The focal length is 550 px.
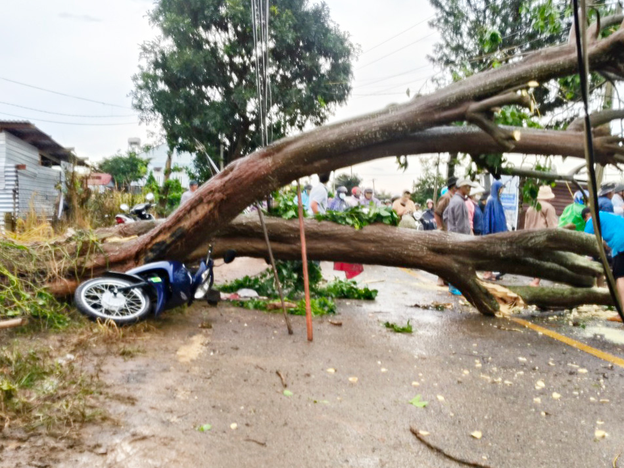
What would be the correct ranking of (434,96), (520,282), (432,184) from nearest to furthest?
(434,96)
(520,282)
(432,184)

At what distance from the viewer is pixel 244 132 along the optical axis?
23337mm

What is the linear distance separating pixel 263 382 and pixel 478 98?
3.40 meters

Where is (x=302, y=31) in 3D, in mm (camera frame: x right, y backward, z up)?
(-406, -22437, 8327)

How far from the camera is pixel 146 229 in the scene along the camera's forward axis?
7.44 metres

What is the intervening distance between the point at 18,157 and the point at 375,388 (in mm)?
18189

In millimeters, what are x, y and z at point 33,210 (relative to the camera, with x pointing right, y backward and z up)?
(-5010, -9808, 419)

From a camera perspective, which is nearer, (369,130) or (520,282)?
(369,130)

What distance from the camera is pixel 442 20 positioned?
72.4 ft

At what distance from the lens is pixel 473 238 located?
23.0 feet

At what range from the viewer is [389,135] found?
567 centimetres

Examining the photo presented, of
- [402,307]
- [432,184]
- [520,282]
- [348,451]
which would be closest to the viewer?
[348,451]

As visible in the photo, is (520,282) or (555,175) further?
(520,282)

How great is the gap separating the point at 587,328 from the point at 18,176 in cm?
1794

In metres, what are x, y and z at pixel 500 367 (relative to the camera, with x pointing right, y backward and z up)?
(1.73, -5.04, -1.23)

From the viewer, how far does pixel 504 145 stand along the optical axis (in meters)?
5.39

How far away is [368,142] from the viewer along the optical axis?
5.74 m

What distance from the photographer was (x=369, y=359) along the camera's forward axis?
520cm

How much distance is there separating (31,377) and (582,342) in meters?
5.52

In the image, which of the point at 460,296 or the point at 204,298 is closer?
the point at 204,298

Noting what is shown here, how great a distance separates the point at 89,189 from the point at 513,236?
39.4 ft

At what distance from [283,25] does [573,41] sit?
17.4m

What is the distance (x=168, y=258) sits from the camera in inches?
258
